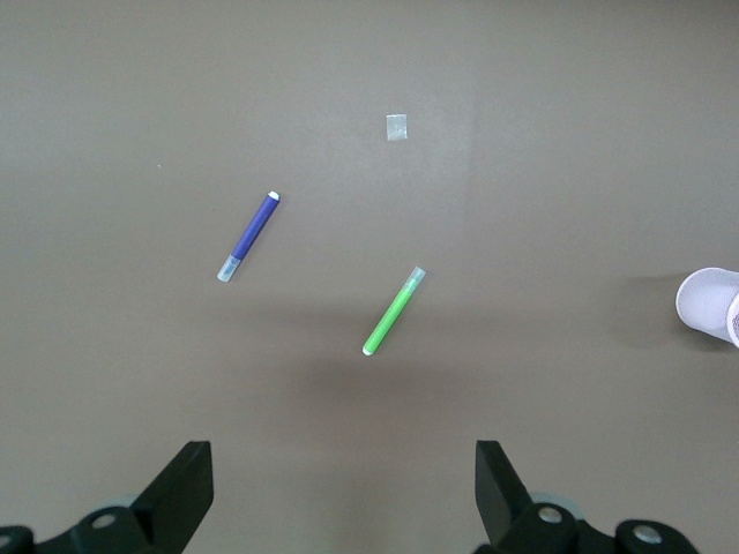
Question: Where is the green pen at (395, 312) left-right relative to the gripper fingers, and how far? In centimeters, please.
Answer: right: 3.8 centimeters

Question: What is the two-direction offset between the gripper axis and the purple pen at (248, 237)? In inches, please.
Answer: left: 5.8 inches, then up: 3.3 inches

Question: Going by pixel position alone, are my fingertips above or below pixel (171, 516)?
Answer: above

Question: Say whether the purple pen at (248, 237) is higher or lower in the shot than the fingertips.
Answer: higher

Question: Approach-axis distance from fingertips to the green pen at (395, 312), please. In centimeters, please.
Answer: 40.4 centimeters

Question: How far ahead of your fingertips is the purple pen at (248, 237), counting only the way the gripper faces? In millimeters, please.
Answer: 407 millimeters

